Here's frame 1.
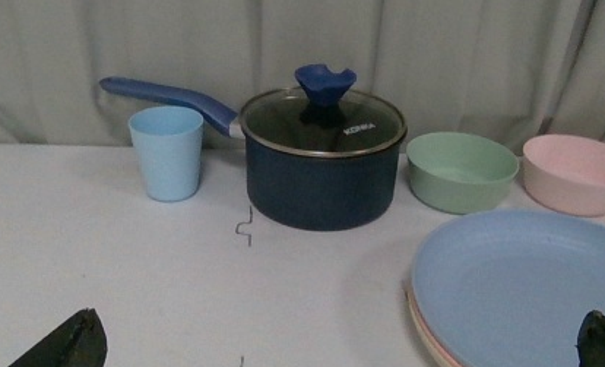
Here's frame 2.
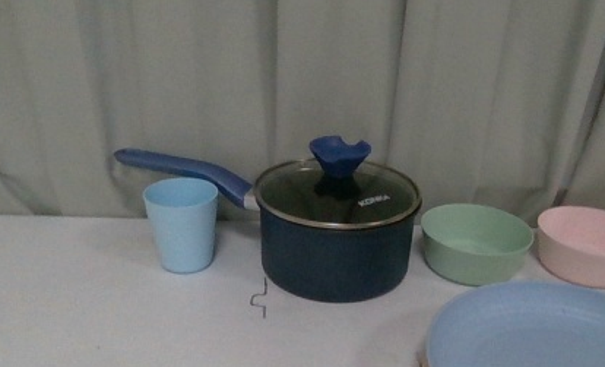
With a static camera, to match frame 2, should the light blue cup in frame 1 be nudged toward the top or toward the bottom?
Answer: Toward the bottom.
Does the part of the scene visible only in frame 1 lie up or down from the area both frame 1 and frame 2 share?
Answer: Down.
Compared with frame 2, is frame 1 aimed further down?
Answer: Yes.
